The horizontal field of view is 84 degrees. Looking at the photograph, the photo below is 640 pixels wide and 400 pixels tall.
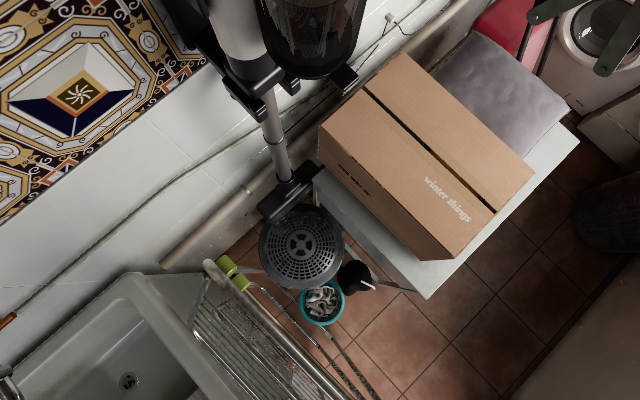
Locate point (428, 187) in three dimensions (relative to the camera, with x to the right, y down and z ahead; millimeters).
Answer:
(259, -30, 850)

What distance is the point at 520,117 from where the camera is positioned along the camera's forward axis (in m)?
1.030

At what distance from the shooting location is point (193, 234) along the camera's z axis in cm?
114.4

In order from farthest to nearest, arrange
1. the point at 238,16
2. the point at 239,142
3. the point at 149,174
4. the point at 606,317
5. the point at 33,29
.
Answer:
the point at 606,317, the point at 239,142, the point at 149,174, the point at 33,29, the point at 238,16

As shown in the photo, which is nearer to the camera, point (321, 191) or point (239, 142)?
point (239, 142)

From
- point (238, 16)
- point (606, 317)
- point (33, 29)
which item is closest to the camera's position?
point (238, 16)

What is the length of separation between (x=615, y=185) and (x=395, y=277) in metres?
1.238

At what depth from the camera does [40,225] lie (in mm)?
593

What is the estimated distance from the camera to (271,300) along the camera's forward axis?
1.732 meters

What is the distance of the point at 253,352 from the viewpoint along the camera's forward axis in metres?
0.967

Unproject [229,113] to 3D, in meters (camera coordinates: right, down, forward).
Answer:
(-0.194, -0.186, 0.764)

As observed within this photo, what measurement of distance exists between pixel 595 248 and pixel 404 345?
1.127 meters

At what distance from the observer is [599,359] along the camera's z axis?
4.922 ft

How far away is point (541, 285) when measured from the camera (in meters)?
1.820

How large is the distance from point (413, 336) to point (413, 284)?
0.825m

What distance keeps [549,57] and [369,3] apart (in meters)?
1.533

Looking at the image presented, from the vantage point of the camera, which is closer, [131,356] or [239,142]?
[239,142]

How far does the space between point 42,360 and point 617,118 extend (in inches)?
97.21

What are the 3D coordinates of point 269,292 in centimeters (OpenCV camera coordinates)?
(-25.3, 46.3, 178.1)

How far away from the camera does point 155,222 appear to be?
919 millimetres

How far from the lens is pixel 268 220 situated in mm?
1159

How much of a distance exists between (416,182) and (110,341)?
1048 mm
